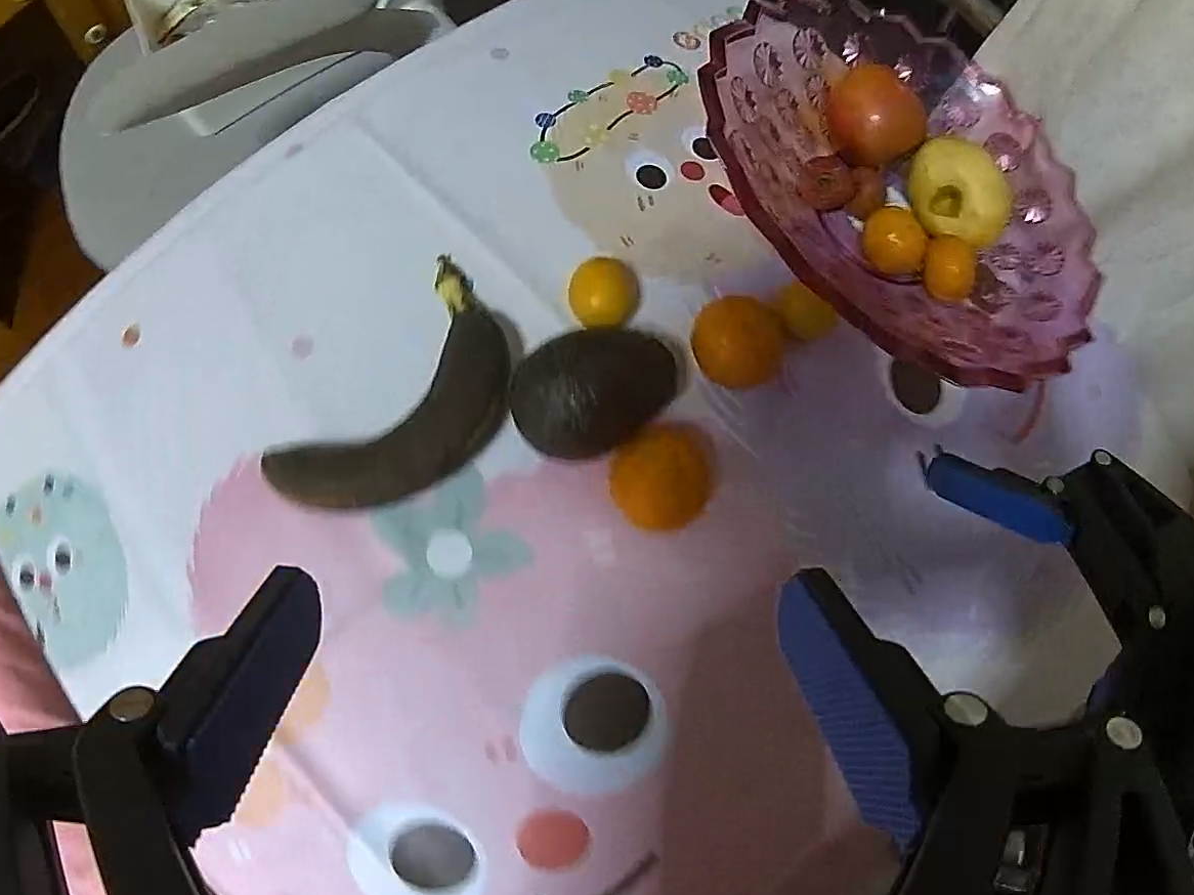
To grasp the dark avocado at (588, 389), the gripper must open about 2.1 in.
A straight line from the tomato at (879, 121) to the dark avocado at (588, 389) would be 9.6 in long.
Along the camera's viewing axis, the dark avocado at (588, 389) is 10.2 in out.
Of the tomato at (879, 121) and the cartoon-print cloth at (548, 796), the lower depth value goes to the cartoon-print cloth.
